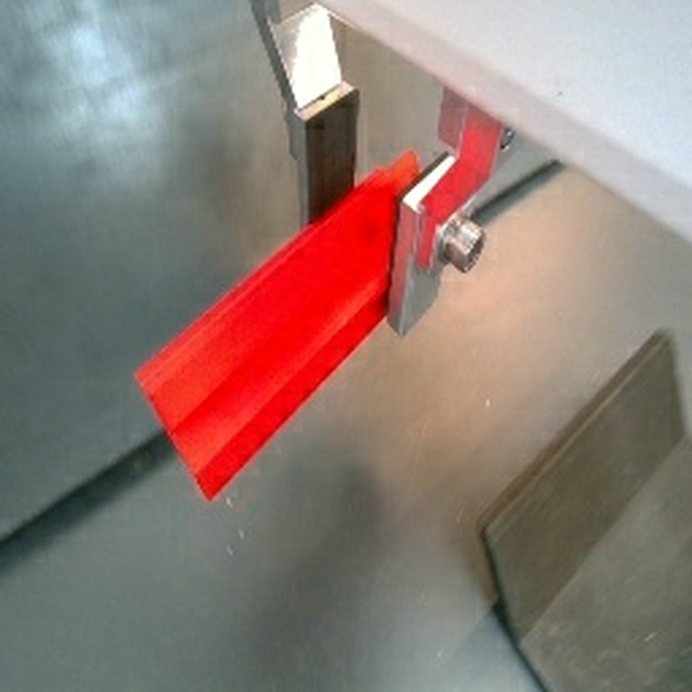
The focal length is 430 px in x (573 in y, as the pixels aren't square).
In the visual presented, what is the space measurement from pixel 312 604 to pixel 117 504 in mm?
99

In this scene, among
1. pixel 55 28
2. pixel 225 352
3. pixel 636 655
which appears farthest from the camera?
pixel 55 28

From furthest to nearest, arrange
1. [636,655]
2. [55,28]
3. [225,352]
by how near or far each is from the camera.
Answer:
[55,28]
[636,655]
[225,352]

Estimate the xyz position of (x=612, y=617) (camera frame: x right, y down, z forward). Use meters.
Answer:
(0.106, 0.078, 0.162)

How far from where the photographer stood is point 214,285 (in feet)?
0.706

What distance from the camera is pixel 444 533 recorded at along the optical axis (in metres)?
0.187

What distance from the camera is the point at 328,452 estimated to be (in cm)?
20.7

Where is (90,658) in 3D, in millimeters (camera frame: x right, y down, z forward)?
(-98, 92, 166)

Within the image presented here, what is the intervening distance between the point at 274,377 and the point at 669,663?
0.164 meters

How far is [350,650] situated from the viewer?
0.166m

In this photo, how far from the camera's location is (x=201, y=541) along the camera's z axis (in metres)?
0.188

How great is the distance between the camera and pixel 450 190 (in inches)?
4.66

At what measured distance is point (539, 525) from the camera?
6.28 inches

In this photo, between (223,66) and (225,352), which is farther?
(223,66)

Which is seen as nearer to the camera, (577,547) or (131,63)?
(577,547)

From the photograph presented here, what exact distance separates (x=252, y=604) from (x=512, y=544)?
10.4cm

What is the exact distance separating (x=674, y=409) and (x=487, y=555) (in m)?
0.114

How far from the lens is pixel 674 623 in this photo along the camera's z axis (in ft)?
0.526

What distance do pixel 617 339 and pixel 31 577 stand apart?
0.306 metres

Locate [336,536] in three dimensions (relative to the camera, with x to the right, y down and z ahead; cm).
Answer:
(-0.1, 6.2, 18.8)

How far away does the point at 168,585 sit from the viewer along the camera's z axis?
17.9 cm

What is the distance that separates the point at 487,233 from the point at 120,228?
0.220 m

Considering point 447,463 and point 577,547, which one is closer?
point 577,547
